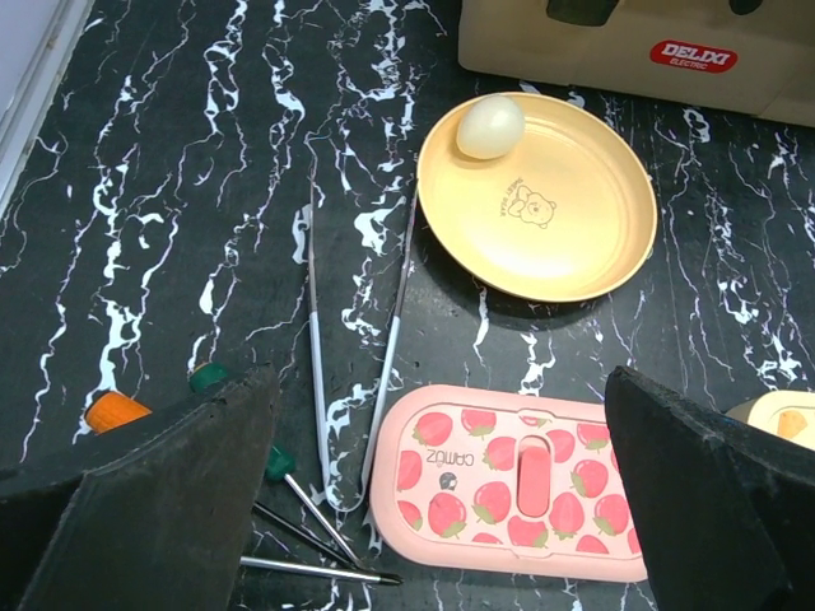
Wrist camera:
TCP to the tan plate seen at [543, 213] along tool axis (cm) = 27.4
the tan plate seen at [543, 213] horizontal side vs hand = right
